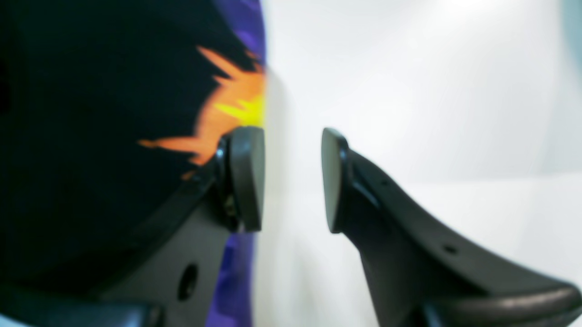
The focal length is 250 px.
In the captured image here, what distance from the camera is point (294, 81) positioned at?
0.215 m

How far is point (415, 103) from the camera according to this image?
22.4cm

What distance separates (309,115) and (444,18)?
169 mm

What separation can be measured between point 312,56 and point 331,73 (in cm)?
2.3

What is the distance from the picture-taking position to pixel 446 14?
24.2 cm

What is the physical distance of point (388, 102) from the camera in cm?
22.2

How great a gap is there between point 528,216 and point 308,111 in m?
0.219

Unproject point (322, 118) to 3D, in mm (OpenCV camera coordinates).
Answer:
(26, -39, 213)

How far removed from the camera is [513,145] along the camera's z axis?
229 millimetres

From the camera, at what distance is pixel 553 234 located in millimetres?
221

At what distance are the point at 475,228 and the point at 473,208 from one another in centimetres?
1.7

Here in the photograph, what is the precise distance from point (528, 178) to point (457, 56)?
0.131 meters

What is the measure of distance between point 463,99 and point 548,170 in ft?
0.343

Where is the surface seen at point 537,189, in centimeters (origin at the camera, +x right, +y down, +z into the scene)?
(22.5, 2.3, 22.6)

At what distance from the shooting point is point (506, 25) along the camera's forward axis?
247 millimetres

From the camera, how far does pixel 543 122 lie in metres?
0.237

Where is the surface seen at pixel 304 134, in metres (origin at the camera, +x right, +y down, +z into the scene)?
(0.011, -0.025, 0.209)

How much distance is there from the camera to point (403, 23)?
0.235 metres
